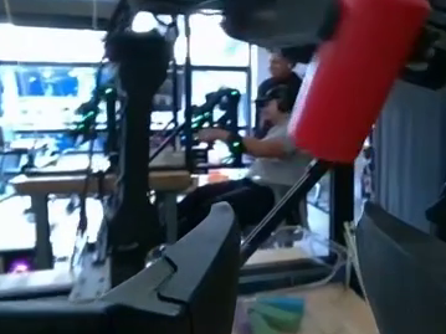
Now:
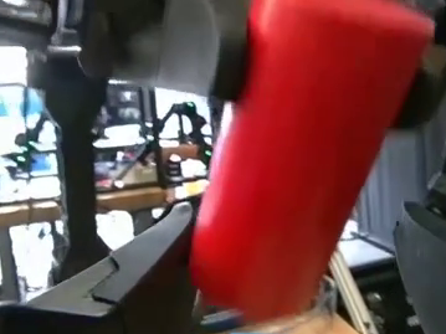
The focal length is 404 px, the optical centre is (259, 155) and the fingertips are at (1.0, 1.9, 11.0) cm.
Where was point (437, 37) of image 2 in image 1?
out of view
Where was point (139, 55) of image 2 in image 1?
[259, 22]
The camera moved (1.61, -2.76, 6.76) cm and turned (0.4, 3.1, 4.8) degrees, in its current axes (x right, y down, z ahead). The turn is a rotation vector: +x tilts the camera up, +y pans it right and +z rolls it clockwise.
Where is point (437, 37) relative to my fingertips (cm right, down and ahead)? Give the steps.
Match in image 1: out of view, so can't triangulate
Depth by eye ≈ 16.9 cm
Right of the camera = (x - centre x) * depth / focal length = (437 - 259) * 16.9 / 404 = 7.4 cm
Down from the camera = (y - centre y) * depth / focal length = (37 - 155) * 16.9 / 404 = -4.9 cm
From the fingertips = (right, down, depth) - fingertips = (7.4, -4.9, 16.9) - (1.0, 1.9, 11.0) = (6.4, -6.8, 5.9) cm
Would the fingertips close on that exact spot? no
